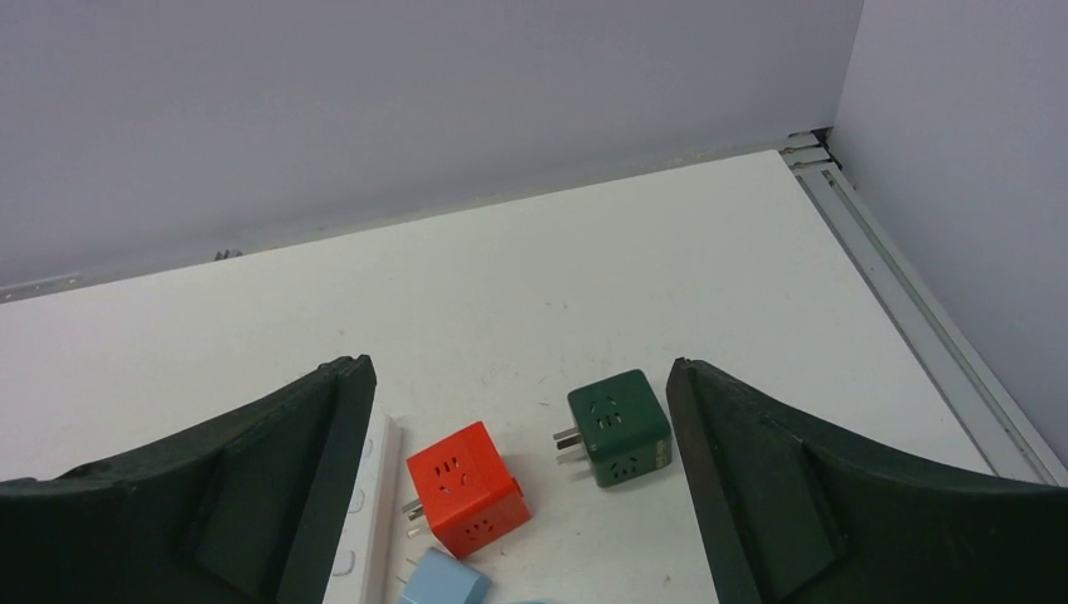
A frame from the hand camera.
Prompt: where is the red cube adapter relative to the camera? answer as x, y, z in millimetres, using x right, y down, z forward.
Response: (-38, 127, 345)

Prompt: What is the position of the plug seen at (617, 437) expressed in the camera frame? Axes: x right, y down, z forward. Answer in millimetres.
Response: (57, 89, 357)

